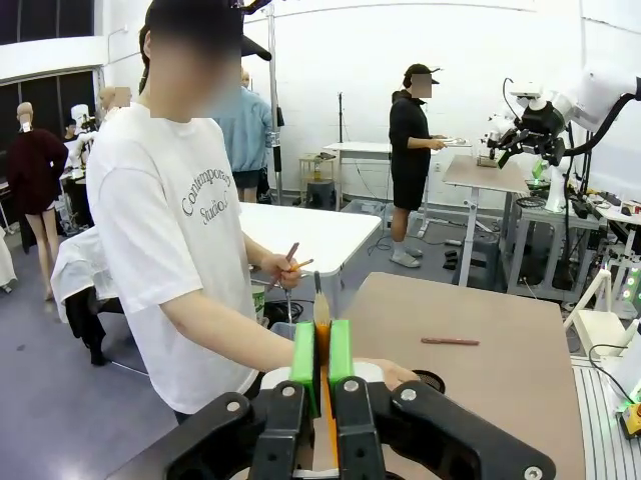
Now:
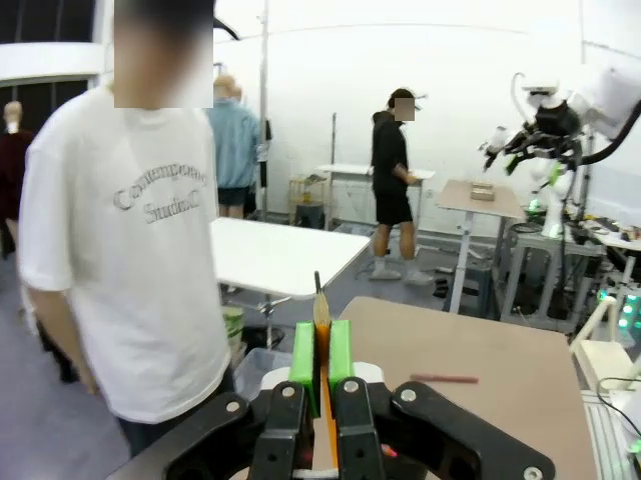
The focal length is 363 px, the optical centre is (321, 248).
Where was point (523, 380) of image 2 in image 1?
[518, 344]
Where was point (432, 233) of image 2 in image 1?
[440, 206]
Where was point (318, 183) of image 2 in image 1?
[328, 161]
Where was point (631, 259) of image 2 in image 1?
[632, 232]
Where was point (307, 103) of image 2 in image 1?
[314, 83]
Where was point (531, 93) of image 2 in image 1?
[518, 97]
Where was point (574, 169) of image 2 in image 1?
[555, 165]
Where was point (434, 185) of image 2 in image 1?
[441, 159]
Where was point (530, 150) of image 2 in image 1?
[519, 146]
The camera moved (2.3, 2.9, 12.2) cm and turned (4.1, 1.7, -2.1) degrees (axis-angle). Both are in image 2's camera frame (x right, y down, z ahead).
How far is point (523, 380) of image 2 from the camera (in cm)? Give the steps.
In image 1: (518, 344)
Lens distortion: too large to triangulate
Depth by eye ≈ 64.8 cm
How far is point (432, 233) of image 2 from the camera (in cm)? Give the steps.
In image 1: (440, 206)
Lens distortion: small
Without the rotation = (440, 206) rotated by (-4.1, -1.7, 2.1) degrees = (429, 237)
Shift in y = 237 - 233 = 4 px, too small to triangulate
Depth by eye ≈ 419.5 cm
